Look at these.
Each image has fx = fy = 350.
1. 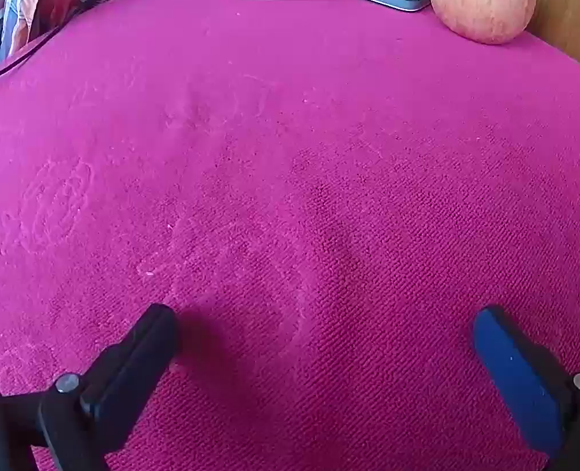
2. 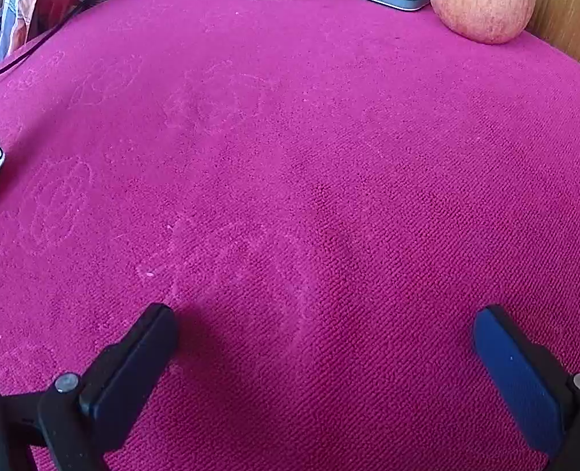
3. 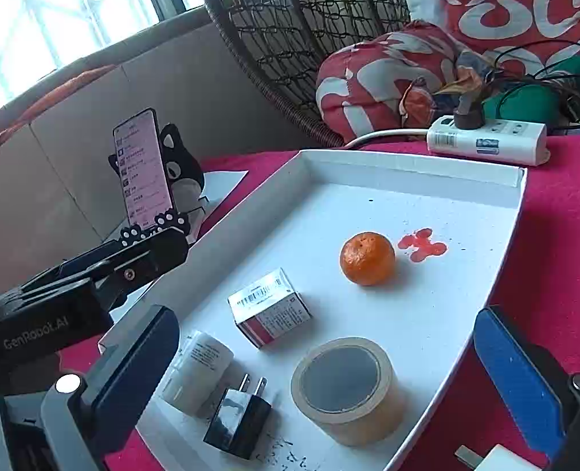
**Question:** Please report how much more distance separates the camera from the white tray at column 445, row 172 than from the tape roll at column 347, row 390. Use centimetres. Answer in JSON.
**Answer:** {"estimate_cm": 12.6}

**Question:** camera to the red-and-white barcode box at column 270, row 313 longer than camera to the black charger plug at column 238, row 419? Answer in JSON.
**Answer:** {"estimate": true}

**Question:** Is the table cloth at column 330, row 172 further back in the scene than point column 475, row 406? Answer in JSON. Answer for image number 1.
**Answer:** {"estimate": true}

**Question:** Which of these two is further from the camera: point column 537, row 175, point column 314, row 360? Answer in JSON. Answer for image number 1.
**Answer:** {"estimate": "point column 537, row 175"}

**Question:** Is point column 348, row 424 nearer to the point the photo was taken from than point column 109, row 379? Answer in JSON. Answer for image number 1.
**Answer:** {"estimate": false}

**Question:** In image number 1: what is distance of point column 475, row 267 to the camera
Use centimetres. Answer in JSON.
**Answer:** {"estimate_cm": 12.0}

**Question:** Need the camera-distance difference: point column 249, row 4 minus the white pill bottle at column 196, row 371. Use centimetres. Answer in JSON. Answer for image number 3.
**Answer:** {"estimate_cm": 29.9}

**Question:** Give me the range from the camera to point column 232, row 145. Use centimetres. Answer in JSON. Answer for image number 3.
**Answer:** {"estimate_cm": 73.8}

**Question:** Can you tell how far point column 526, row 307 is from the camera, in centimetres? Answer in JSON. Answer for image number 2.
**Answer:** {"estimate_cm": 10.8}

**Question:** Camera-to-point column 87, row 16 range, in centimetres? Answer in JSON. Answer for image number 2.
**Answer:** {"estimate_cm": 28.9}

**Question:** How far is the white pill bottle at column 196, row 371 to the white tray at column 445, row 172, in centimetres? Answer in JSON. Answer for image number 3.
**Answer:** {"estimate_cm": 25.7}

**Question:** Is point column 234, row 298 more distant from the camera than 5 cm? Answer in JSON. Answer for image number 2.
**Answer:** {"estimate": true}

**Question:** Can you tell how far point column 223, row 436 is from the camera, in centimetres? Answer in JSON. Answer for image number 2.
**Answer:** {"estimate_cm": 9.7}

